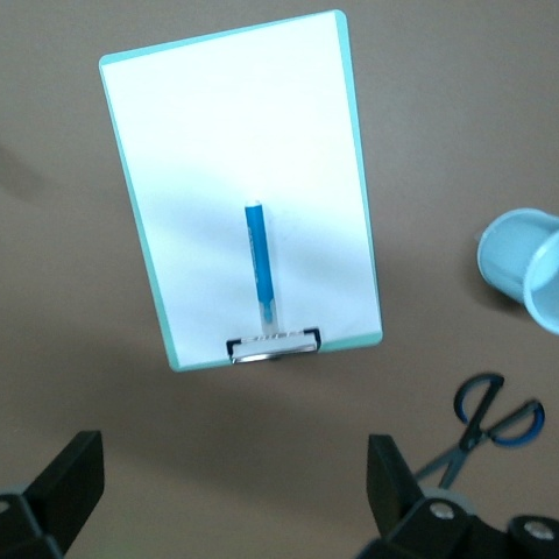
(1) Determine the axial distance between the fingertips and the clipboard at [243, 188]. I need it in centimetres.
Solution: 27.6 cm
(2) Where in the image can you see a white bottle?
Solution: not found
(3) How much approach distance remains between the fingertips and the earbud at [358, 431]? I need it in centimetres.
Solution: not found
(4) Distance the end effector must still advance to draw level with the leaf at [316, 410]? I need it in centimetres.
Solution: no leaf in view
